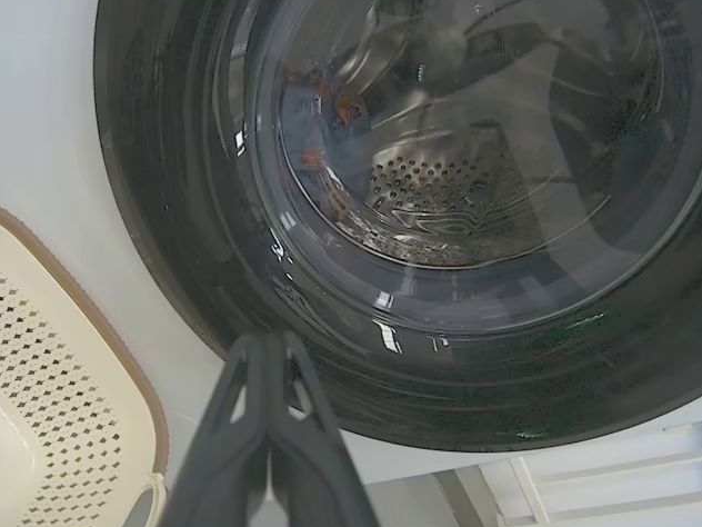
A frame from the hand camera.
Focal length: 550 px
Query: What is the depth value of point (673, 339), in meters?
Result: Its depth is about 0.37 meters.
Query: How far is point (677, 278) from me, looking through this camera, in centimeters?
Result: 37 centimeters, roughly.
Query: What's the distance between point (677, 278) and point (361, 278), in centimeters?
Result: Somewhere around 21 centimeters.
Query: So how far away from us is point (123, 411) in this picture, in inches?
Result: Depth: 18 inches.
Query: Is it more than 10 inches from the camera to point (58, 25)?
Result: yes
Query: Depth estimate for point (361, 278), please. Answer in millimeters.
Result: Close to 434 millimeters.
